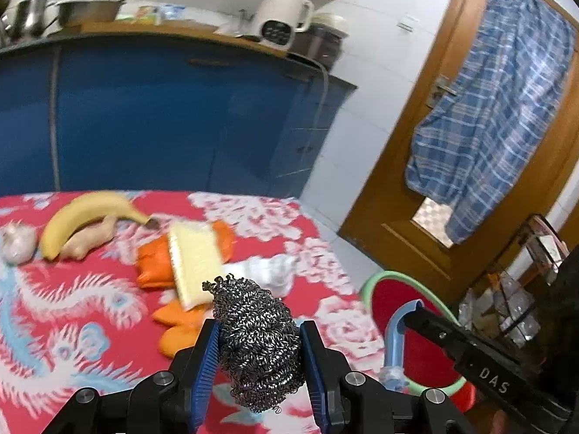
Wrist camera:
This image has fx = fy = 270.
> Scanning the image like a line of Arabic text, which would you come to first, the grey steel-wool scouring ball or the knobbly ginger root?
the grey steel-wool scouring ball
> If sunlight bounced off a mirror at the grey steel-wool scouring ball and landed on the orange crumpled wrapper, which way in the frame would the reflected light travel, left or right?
left
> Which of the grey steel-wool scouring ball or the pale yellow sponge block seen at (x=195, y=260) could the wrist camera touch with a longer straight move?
the pale yellow sponge block
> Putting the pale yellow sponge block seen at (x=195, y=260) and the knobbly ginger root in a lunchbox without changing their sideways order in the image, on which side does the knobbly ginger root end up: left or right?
left
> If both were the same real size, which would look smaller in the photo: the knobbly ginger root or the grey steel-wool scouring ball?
the knobbly ginger root
